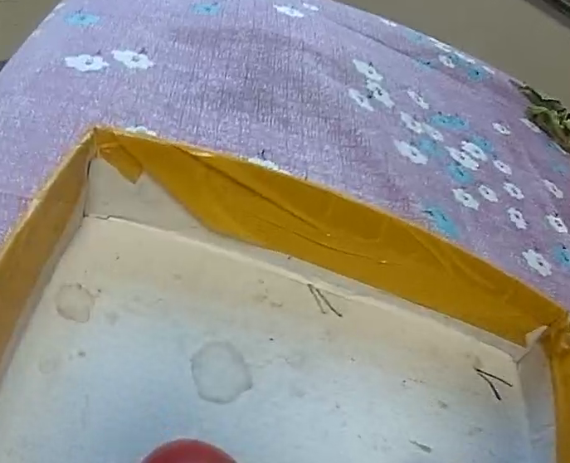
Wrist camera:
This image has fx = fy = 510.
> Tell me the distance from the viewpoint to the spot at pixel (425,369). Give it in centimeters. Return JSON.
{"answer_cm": 21.0}
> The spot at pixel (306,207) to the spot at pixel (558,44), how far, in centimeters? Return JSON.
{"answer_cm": 135.2}
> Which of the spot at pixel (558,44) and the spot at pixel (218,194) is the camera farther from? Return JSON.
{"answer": "spot at pixel (558,44)"}
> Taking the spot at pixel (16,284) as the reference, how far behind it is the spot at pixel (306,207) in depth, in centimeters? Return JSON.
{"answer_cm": 6.4}
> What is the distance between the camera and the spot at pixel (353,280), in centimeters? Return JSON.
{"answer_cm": 22.0}
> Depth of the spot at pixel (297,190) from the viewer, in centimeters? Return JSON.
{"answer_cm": 19.6}
